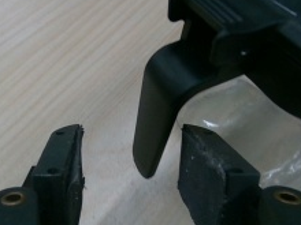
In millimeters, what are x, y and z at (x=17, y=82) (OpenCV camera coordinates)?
(-87, -20, 185)

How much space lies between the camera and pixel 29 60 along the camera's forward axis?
0.648 ft

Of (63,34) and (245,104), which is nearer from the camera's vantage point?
(245,104)

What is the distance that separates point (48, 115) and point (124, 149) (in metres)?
0.051

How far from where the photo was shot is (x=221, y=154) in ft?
0.273

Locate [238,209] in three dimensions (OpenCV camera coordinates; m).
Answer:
(0.021, 0.024, 0.076)

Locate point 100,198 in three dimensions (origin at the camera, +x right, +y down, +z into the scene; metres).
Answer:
(-0.024, 0.042, 0.140)

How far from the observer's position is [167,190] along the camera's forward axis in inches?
5.70

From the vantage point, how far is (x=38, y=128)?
163mm

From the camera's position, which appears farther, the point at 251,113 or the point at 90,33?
the point at 90,33

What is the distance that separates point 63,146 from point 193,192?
0.042 metres

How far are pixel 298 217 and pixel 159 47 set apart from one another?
15.9 cm

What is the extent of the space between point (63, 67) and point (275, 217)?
163 mm

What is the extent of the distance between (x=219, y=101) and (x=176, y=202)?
0.221 ft

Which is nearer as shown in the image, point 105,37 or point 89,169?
point 89,169

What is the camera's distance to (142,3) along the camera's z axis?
238 millimetres

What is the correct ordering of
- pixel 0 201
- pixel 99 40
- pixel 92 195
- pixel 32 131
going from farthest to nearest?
1. pixel 99 40
2. pixel 32 131
3. pixel 92 195
4. pixel 0 201

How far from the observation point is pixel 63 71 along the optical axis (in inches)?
7.53

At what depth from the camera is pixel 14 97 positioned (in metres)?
0.177

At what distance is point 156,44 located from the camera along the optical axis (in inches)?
8.20

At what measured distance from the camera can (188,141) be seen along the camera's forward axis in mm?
98

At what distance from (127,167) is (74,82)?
2.71 inches

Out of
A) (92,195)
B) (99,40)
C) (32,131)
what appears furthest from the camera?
(99,40)
